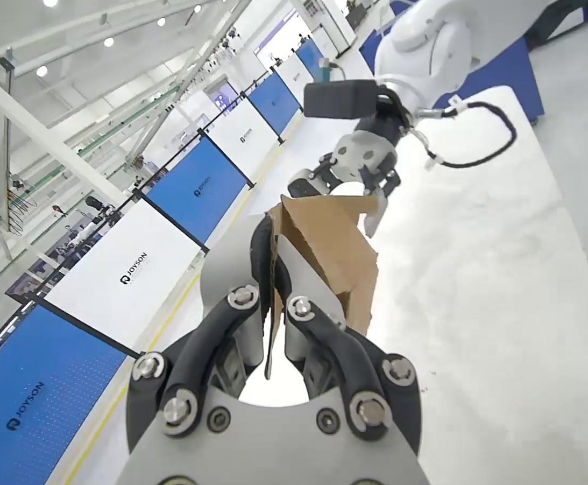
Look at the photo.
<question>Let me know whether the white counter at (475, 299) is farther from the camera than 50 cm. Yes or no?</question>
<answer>no</answer>
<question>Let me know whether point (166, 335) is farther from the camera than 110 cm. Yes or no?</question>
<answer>yes</answer>
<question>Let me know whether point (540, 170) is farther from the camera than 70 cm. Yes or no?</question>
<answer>no</answer>
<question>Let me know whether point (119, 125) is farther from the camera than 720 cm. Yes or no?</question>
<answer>no</answer>
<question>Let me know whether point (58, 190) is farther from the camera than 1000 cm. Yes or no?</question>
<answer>no</answer>
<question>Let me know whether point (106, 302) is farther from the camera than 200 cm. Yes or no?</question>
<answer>yes</answer>
